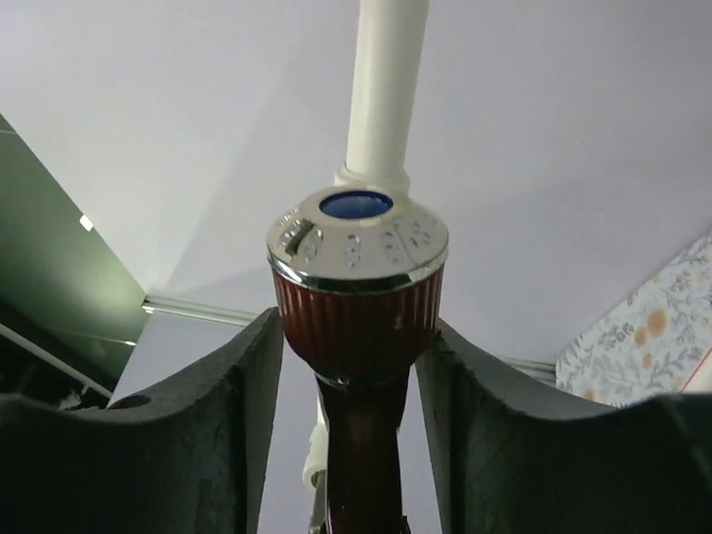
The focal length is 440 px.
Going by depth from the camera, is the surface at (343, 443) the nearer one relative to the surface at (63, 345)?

yes

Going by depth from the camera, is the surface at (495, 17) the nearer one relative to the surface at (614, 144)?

yes

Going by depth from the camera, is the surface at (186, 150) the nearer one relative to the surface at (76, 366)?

yes

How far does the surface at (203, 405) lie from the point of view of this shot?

approx. 7 cm

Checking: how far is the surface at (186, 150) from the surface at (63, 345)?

approx. 200 cm

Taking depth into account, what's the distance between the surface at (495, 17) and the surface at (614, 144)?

approx. 19 cm

